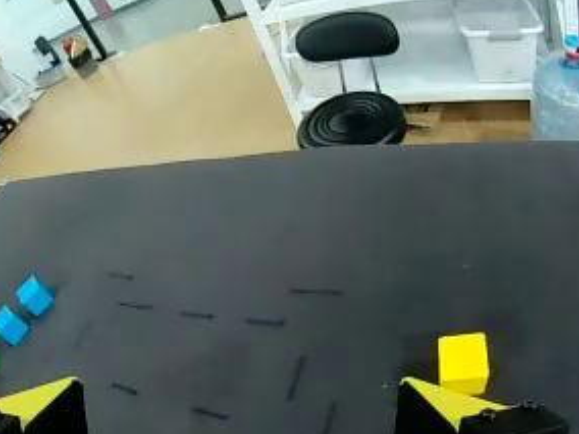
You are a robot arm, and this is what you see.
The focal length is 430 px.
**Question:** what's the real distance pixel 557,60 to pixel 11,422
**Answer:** About 53.6 inches

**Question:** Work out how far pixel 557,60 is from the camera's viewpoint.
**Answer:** About 40.0 inches

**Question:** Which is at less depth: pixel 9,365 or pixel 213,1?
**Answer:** Pixel 9,365

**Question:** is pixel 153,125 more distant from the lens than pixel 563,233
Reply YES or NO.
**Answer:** YES

